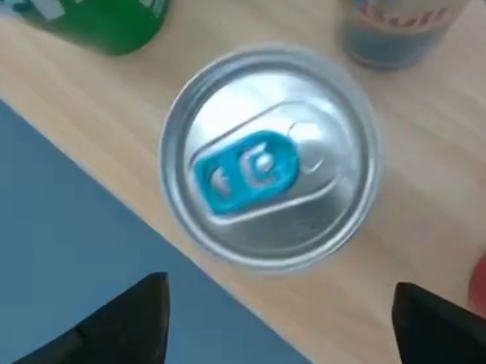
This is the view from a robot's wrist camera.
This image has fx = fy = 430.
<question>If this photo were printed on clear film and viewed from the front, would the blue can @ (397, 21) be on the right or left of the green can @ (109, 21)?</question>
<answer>Right.</answer>
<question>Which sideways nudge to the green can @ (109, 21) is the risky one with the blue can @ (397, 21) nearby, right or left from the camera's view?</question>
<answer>Right.</answer>
